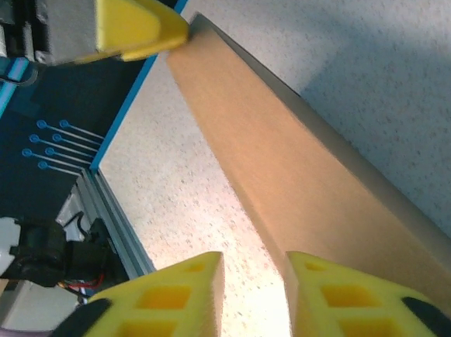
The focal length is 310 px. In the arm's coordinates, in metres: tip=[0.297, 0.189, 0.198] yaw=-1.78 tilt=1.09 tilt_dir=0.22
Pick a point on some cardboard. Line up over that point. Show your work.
Cardboard: at (242, 108)
Going straight down, the gripper lands at: (416, 291)
Offset right in the image ≈ -0.030 m
Offset up in the image ≈ 0.090 m
Image right, in the arm's axes = (cos(yaw), sin(yaw)) = (cos(-1.78), sin(-1.78)) = (-0.208, -0.978)
Image up, in the arm's axes = (-sin(yaw), cos(yaw)) = (0.978, -0.208)
Move = offset right × image right + offset up × image up = -0.030 × (-0.208, -0.978) + 0.090 × (0.978, -0.208) = (0.094, 0.011) m
Target = tip + move = (0.297, 0.189) + (0.094, 0.011) = (0.391, 0.200) m
Length of the move = √(0.094² + 0.011²) = 0.095 m
Lined up to begin with (within 0.02 m)? 0.095 ≥ 0.02, so no
